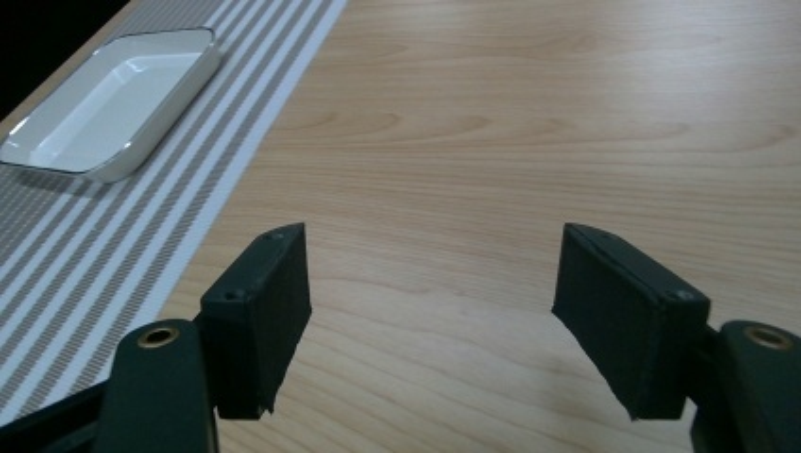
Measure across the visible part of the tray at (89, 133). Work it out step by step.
True span ~ 15.9 cm
Edge pixels: (50, 170), (202, 29)
Span in the image = sqrt((202 - 50)**2 + (170 - 29)**2) = 207 px
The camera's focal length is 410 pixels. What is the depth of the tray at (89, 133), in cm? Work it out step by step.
Depth = focal length * true span / span in the image = 410 * 15.9 / 207 = 31.5 cm
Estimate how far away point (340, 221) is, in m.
0.20
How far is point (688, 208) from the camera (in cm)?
15.1
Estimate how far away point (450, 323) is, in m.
0.15
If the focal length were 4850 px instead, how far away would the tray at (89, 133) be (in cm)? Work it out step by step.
Depth = focal length * true span / span in the image = 4850 * 15.9 / 207 = 372.5 cm
